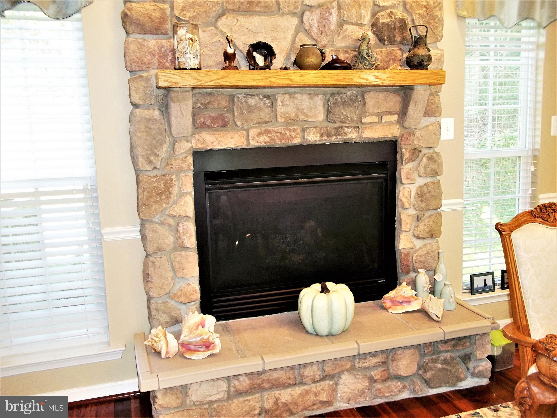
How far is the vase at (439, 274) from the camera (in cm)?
289.4
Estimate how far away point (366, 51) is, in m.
2.578
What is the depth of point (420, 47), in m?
2.623
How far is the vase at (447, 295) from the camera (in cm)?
272.2
